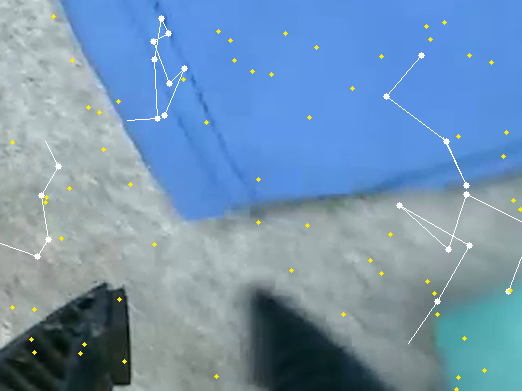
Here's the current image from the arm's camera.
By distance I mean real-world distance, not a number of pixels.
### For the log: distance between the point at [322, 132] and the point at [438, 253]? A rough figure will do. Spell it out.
three centimetres

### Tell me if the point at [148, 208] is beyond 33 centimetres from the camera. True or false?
false

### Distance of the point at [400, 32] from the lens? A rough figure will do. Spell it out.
fourteen centimetres

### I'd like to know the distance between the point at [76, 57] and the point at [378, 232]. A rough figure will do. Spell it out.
eight centimetres

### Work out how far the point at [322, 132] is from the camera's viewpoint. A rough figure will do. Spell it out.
fifteen centimetres

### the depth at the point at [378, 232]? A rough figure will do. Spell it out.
sixteen centimetres

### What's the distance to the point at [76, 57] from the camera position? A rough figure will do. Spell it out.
sixteen centimetres

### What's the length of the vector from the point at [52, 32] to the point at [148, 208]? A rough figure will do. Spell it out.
five centimetres

